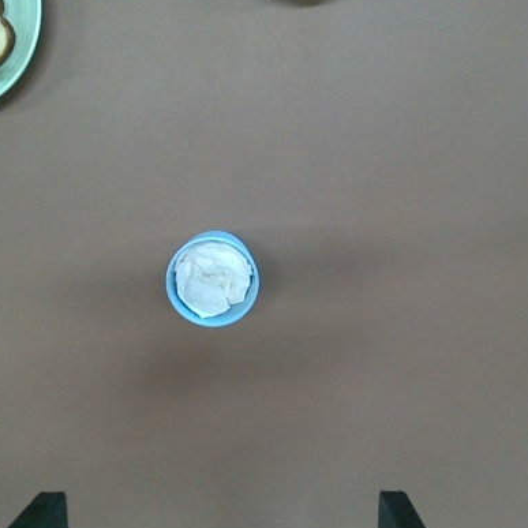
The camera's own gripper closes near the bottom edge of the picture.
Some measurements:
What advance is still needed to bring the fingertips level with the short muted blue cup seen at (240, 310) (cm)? Roughly 30.2 centimetres.
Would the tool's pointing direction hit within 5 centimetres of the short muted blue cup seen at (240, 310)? Yes.
